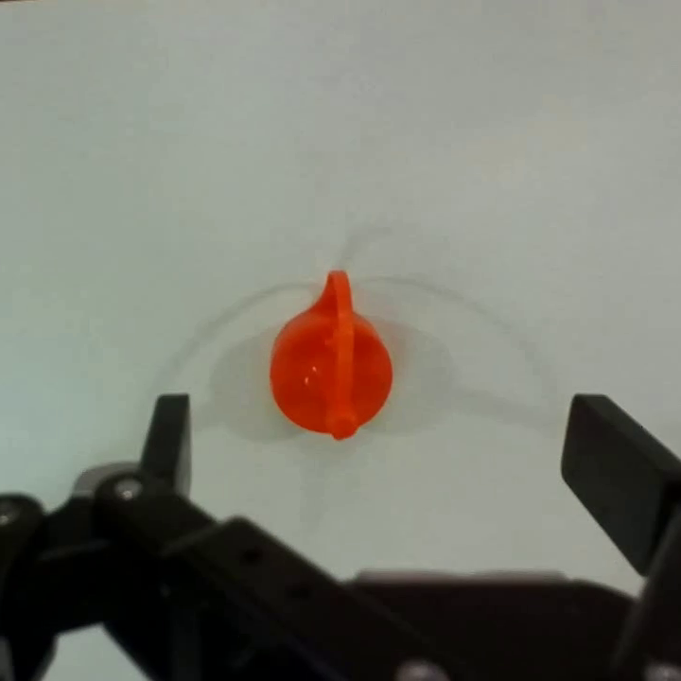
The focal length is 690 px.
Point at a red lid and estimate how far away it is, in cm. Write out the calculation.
Position in the image: (328, 369)
Edges: (288, 321), (384, 403)
Size in pixels = √((384 - 288)² + (403 - 321)²) = 126 px
Physical size ≈ 4.2 cm
Depth = focal length · physical size / size in pixels = 690 · 4.2 / 126 = 23.0 cm
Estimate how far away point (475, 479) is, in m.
0.260
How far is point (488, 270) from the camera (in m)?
0.235
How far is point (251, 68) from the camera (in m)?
0.216
